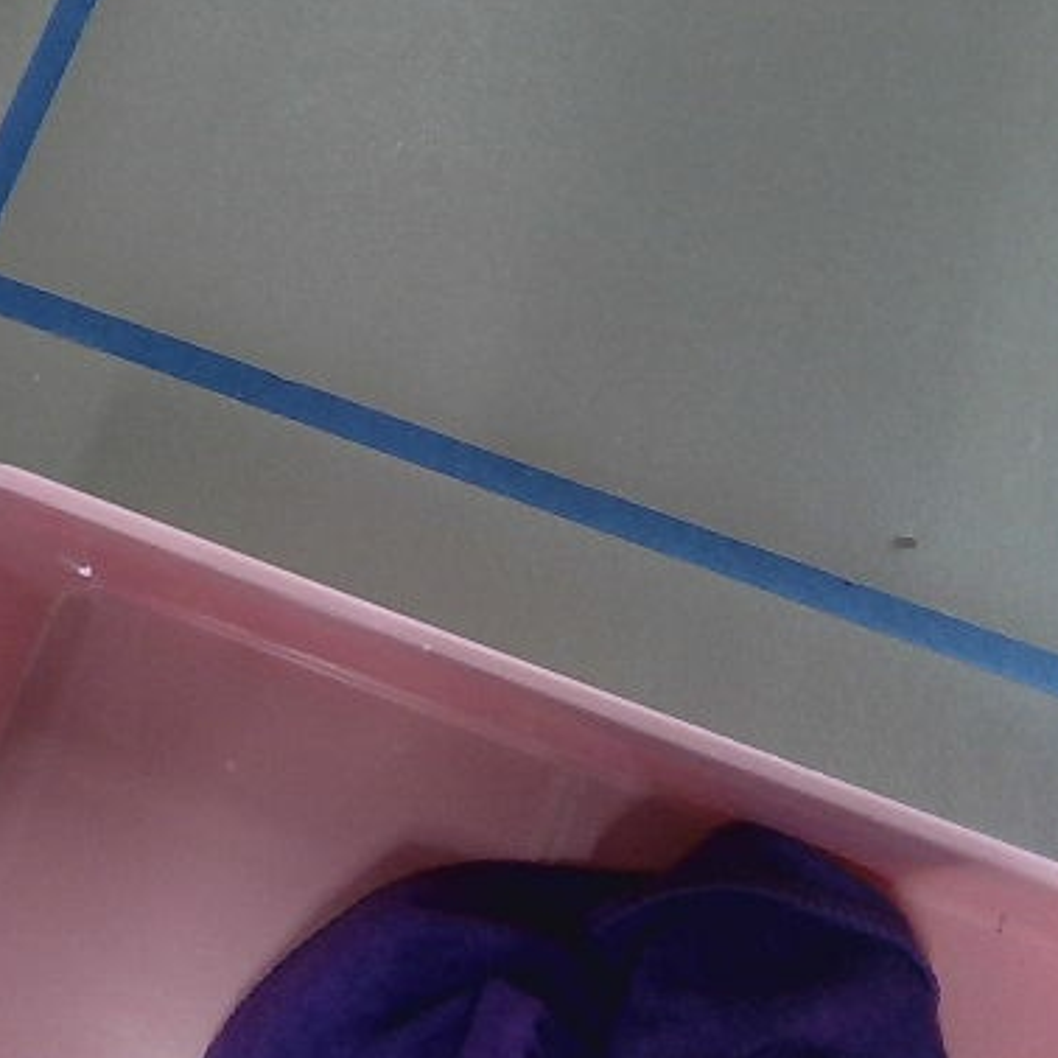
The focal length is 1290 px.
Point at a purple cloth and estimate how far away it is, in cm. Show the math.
Pixel: (600, 995)
Endpoints: (267, 976), (933, 976)
Size in the image = 933 - 267 = 666 px
Real size ≈ 15.8 cm
Depth = focal length · real size / size in the image = 1290 · 15.8 / 666 = 30.6 cm
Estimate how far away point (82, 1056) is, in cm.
30.7
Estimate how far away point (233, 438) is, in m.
0.339
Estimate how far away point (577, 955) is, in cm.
30.3
